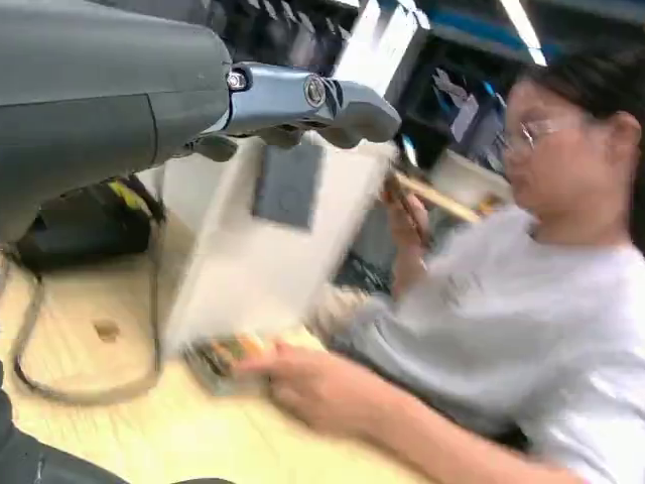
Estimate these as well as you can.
Guess how far the spot at column 595, row 190 is from the lens. Report lengths in centimetres. Just the number. 58.5
Which of the spot at column 640, row 169 and the spot at column 419, row 451 is at the greater distance from the camera? spot at column 640, row 169
How far away from the viewer does the spot at column 632, row 293 sit? Report lengths in centimetres. Just the number. 54.1
Which sits closer to the camera, the spot at column 563, row 226 or the spot at column 393, row 411, in this frame? spot at column 393, row 411
what is distance of the spot at column 628, row 315 to the camera
Report lengths in centimetres. Just the number. 52.1
